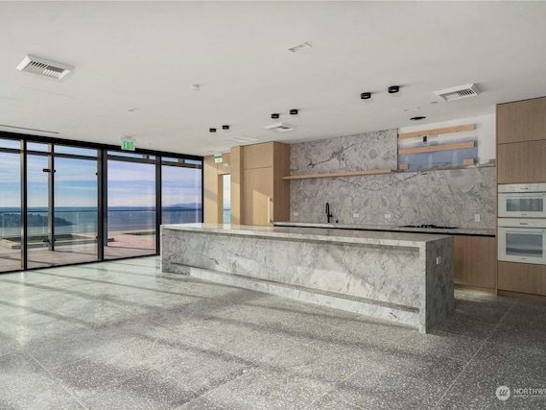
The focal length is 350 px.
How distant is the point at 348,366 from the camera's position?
9.23 feet

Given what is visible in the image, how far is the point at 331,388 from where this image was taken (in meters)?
2.47

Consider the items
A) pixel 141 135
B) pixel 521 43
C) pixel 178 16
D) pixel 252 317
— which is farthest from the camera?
pixel 141 135

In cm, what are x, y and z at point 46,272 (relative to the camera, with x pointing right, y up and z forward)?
(-452, -134, 672)

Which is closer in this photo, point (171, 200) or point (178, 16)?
point (178, 16)

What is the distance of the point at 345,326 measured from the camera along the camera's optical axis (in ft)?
12.3

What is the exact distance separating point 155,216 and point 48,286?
3.96 meters

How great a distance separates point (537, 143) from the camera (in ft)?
15.8

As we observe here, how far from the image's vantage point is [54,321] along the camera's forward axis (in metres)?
3.83

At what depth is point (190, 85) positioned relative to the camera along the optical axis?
4206mm

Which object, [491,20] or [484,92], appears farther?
[484,92]

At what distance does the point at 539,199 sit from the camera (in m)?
4.80

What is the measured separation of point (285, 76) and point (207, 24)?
4.50ft

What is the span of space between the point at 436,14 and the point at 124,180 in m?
7.81

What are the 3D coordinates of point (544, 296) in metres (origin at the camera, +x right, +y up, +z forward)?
(3.63, -1.22, 4.77)

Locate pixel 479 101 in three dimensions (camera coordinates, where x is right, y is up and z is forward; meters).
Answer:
(2.90, 1.46, 4.99)

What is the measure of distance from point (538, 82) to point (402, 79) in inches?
65.2

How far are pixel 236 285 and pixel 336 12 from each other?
411cm

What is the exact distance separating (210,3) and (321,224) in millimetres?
5130

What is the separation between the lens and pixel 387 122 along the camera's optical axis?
6.20m

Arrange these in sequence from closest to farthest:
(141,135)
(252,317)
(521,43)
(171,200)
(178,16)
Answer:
(178,16) < (521,43) < (252,317) < (141,135) < (171,200)

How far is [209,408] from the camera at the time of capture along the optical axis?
219 centimetres

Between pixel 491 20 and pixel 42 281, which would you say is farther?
pixel 42 281
